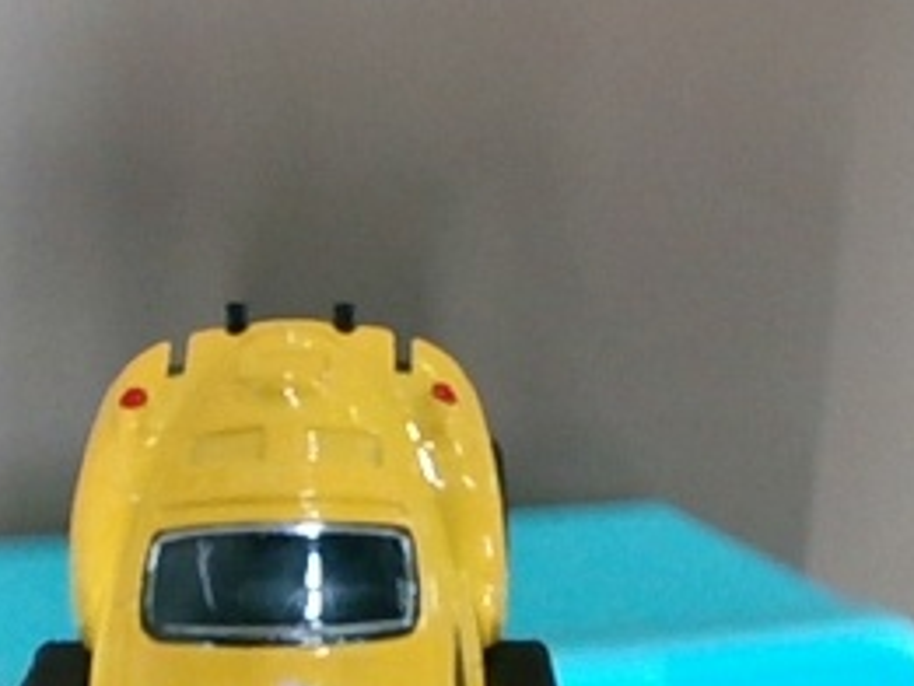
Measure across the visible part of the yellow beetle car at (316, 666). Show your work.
True size ≈ 3.8 cm
Edges: (92, 666), (481, 666)
Size in the image = 481 − 92 = 389 px
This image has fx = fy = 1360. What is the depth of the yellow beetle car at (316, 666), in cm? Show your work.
Depth = focal length × true size / size in the image = 1360 × 3.8 / 389 = 13.3 cm
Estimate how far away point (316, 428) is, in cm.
13.6
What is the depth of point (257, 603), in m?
0.124
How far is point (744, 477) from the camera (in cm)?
39.6
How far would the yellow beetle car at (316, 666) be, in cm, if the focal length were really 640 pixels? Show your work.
Depth = focal length × true size / size in the image = 640 × 3.8 / 389 = 6.3 cm
